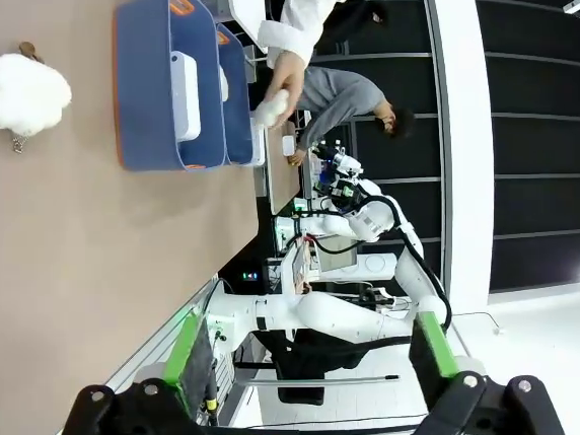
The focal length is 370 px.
Q: Compute the depth of the plush at (25, 93) in camera coordinates. I need it in metres.
A: 0.25
Q: Compute the depth of point (258, 251) in camera coordinates. I need it in metres.
A: 2.20
Q: Compute the depth of point (289, 139) in camera coordinates. I need it in metres.
A: 2.48
Q: Compute the depth of point (433, 192) in camera coordinates. I need it in metres.
A: 4.51
Q: Compute the depth of point (262, 366) in camera coordinates. I need it in metres.
A: 2.94
Q: Compute the depth of point (489, 249) in camera coordinates. I need it in metres.
A: 4.19
